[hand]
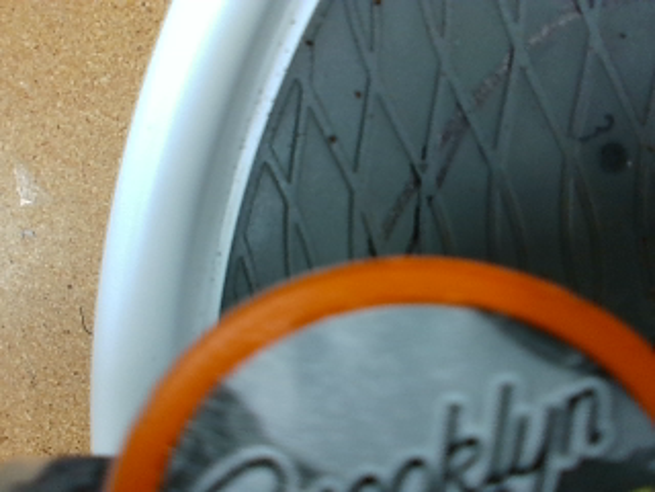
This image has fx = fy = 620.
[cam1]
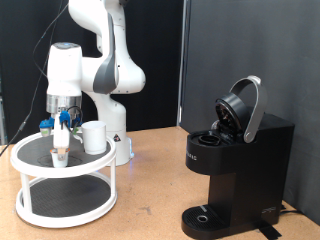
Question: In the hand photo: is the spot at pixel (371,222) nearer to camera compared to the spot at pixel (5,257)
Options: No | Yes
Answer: Yes

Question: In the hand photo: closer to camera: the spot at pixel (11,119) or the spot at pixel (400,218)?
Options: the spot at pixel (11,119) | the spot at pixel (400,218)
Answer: the spot at pixel (400,218)

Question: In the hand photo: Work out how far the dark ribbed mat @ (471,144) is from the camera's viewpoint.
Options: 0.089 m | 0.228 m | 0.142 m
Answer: 0.089 m

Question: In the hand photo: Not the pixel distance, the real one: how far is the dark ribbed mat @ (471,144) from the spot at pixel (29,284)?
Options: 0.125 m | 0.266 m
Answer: 0.266 m

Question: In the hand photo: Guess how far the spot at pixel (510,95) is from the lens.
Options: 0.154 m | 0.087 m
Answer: 0.087 m

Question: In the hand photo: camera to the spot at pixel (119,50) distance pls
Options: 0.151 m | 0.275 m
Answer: 0.275 m

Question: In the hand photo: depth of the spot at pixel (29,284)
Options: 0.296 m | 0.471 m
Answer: 0.296 m

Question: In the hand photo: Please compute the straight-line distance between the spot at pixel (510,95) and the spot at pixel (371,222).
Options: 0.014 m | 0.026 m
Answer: 0.026 m

